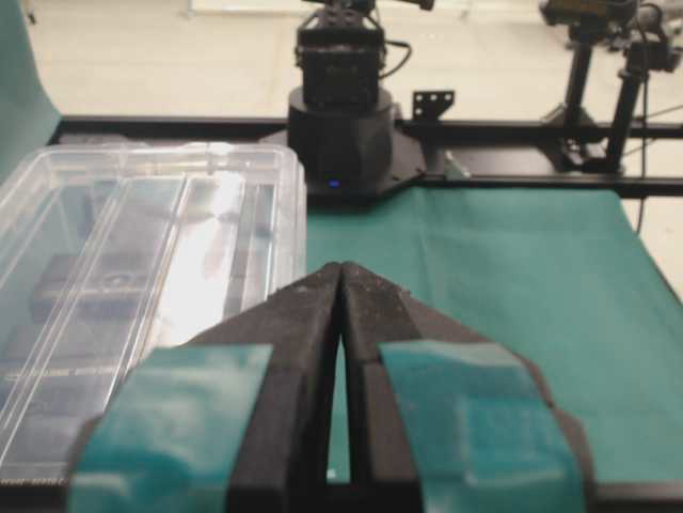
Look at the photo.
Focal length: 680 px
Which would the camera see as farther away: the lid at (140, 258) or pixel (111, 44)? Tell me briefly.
pixel (111, 44)
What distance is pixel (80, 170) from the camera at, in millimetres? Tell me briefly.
571 mm from the camera.
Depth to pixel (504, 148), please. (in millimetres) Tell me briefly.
About 945 mm.
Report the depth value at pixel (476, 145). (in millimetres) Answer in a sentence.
It's roughly 947 mm from the lens.
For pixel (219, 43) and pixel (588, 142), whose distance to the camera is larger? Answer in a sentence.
I think pixel (219, 43).
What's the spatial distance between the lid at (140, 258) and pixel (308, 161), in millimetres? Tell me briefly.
354 mm
